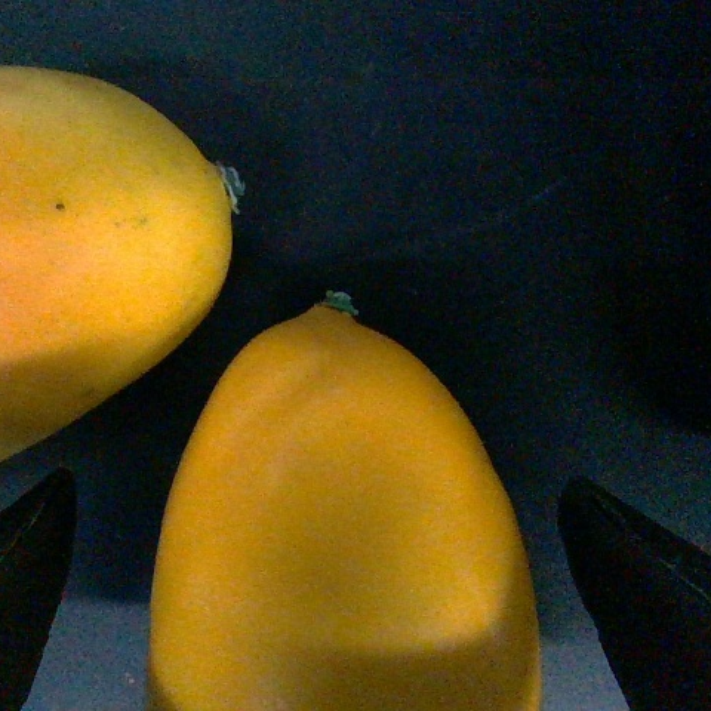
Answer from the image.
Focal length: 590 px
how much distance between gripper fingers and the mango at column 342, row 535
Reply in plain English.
From the fingertips, the distance to the mango at column 342, row 535 comes to 28 mm.
